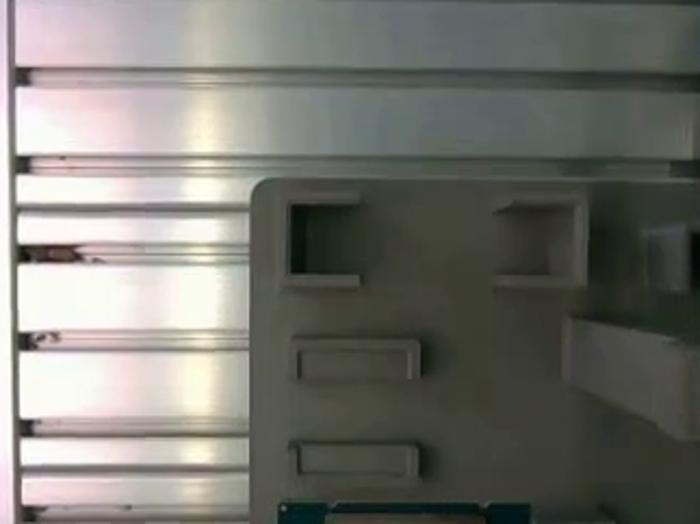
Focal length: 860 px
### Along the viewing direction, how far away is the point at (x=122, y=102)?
38.7 centimeters

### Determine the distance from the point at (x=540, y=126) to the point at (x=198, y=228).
16.2 centimeters

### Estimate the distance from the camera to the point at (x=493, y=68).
39.2 centimeters

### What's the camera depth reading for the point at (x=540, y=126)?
39.3 centimeters

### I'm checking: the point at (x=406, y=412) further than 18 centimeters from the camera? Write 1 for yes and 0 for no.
1

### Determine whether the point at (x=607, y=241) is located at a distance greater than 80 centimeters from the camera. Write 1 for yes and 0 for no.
0

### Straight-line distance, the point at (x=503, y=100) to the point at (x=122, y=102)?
17.2 centimeters

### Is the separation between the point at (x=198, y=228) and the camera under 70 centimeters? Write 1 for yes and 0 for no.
1

